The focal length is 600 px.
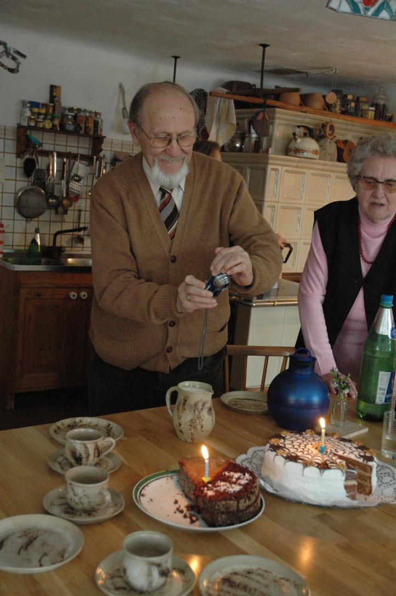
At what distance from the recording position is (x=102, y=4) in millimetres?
3572

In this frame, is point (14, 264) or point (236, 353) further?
point (14, 264)

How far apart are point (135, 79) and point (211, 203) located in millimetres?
3522

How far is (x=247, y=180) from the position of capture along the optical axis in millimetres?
5445

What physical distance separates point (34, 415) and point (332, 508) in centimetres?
301

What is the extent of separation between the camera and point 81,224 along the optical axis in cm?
481

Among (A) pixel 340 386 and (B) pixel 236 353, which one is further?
(B) pixel 236 353

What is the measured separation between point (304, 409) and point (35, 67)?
3891 millimetres

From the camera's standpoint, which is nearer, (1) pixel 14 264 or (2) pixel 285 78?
(1) pixel 14 264

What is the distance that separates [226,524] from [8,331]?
3161mm

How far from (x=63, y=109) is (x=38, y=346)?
1857 millimetres

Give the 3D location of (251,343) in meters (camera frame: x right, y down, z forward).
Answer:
(0.31, 0.26, 3.52)

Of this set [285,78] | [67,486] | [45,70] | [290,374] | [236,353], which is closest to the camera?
[67,486]

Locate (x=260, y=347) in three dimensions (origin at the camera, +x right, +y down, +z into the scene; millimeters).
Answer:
(216, 171, 2094)

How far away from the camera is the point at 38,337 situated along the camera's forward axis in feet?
13.0

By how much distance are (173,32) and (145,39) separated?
32 centimetres

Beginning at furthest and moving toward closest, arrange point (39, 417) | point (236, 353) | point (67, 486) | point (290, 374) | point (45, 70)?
point (45, 70) > point (39, 417) > point (236, 353) > point (290, 374) > point (67, 486)

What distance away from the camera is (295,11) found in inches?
136

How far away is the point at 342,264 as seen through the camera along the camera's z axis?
6.54 ft

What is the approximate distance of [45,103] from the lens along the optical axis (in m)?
4.48

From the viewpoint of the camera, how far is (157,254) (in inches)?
70.9

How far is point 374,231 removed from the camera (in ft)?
6.59

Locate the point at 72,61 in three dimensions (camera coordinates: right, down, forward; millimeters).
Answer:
(-969, -1816, 4652)
